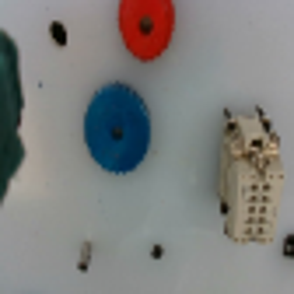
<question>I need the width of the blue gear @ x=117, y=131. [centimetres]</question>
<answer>Just about 8.0 centimetres.</answer>
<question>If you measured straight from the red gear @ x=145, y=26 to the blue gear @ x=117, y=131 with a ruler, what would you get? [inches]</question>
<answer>Around 5.1 inches, point to point.</answer>
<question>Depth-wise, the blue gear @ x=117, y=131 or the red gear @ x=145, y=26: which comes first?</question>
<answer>The red gear is nearer the lens.</answer>
